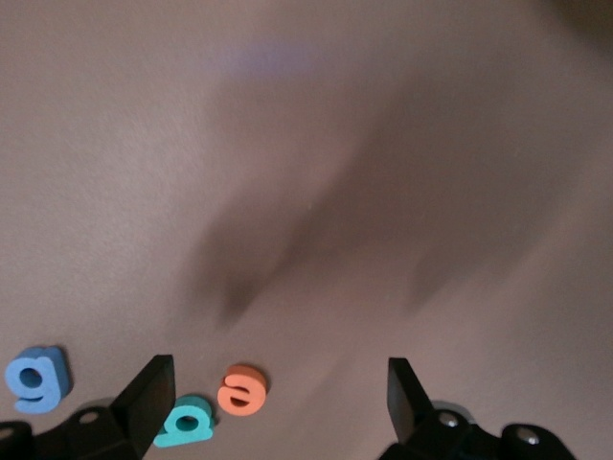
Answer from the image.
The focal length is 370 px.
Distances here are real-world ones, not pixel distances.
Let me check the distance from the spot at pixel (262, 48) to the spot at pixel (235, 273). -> 4.1 inches
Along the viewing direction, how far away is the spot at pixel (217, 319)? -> 7.4 inches
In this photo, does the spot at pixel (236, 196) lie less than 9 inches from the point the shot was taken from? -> yes
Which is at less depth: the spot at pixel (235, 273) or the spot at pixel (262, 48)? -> the spot at pixel (262, 48)
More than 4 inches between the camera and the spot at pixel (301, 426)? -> yes
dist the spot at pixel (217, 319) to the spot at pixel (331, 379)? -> 2.8 inches
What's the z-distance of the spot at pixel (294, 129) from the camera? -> 6.5 inches
